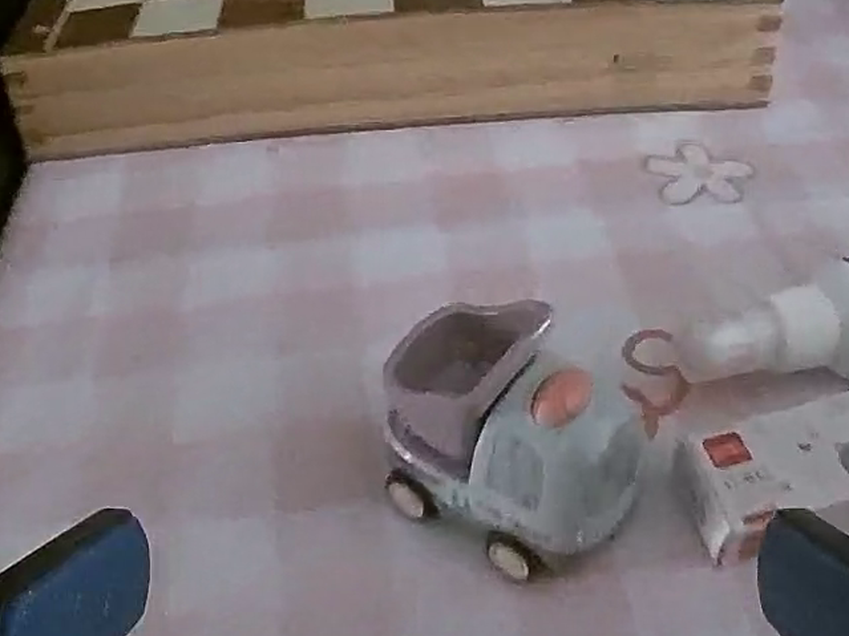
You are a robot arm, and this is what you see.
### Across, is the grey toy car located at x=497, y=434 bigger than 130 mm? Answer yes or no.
no

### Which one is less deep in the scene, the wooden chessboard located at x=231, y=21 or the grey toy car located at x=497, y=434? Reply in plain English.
the grey toy car

